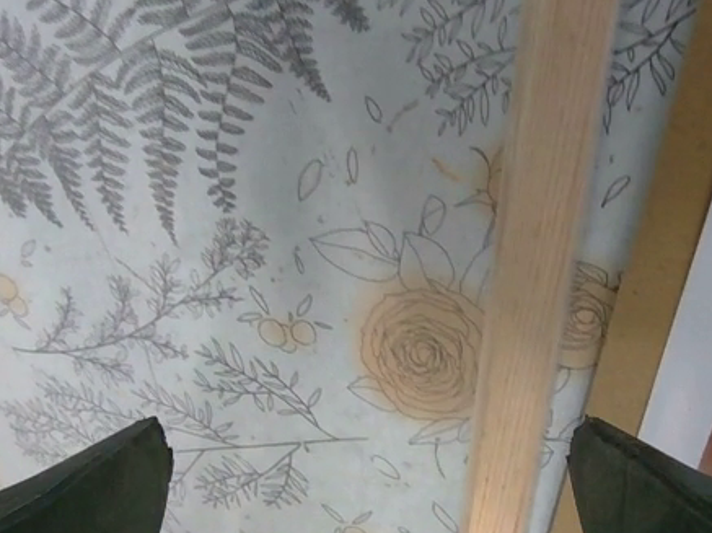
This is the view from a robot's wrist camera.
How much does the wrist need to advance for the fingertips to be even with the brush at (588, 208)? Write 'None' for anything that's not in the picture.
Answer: None
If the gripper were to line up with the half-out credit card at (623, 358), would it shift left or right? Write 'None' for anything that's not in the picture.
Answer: None
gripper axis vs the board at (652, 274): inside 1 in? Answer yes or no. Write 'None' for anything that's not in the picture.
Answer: No
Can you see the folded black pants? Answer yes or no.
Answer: No
